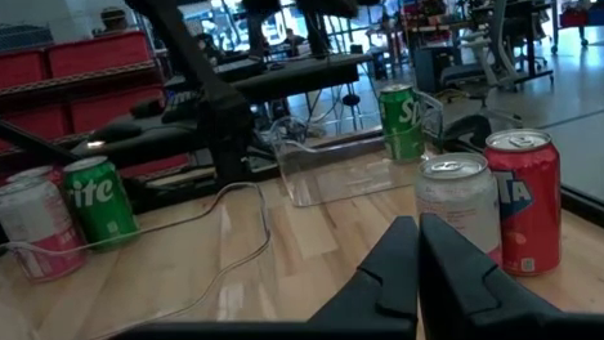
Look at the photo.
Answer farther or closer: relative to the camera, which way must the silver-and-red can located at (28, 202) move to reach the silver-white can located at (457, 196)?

closer

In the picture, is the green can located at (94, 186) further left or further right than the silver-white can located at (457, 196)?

left

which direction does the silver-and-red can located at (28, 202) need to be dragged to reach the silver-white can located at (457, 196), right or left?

right

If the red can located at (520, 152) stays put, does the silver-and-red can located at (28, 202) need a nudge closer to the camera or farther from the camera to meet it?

closer

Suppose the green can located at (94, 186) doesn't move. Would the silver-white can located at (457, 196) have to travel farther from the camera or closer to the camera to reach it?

farther

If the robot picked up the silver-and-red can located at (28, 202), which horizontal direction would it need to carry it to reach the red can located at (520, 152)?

right

